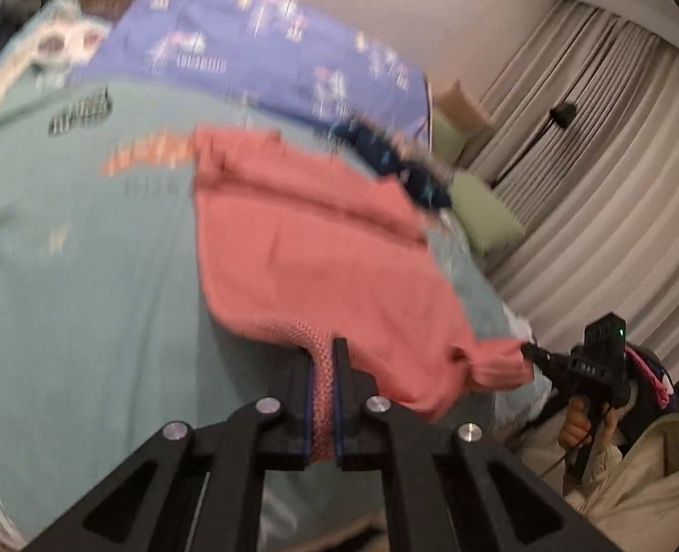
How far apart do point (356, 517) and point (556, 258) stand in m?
1.500

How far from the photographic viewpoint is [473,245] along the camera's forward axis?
4.146 ft

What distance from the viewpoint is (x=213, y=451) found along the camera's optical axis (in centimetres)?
6.0

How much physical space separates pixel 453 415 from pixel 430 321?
0.120 metres

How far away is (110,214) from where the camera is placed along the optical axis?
243mm

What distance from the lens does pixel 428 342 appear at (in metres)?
0.324

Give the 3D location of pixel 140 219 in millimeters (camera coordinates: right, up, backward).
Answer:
(-200, 57, -248)

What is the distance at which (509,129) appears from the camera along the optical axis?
4.640 feet

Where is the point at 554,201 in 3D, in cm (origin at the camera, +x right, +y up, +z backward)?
(111.5, 37.8, -121.3)

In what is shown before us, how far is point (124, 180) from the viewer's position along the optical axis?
0.926 ft

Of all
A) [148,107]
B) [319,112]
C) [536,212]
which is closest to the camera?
[148,107]

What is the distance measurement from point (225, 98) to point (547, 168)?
1517 millimetres

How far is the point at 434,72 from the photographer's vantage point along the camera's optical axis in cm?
138.2

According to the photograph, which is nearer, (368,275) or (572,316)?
(368,275)

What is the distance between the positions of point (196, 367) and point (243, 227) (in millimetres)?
151

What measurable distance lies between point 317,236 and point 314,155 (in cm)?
26.1

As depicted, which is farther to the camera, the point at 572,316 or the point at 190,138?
the point at 572,316

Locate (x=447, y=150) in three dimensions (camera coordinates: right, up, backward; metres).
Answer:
(0.623, 0.712, -1.518)

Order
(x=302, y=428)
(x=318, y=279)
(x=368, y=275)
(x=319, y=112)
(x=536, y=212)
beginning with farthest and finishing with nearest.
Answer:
1. (x=536, y=212)
2. (x=319, y=112)
3. (x=368, y=275)
4. (x=318, y=279)
5. (x=302, y=428)

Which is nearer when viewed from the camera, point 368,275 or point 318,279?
point 318,279

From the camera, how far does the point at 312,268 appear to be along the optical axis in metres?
0.293

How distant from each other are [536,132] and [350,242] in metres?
1.636

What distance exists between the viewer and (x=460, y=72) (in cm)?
140.1
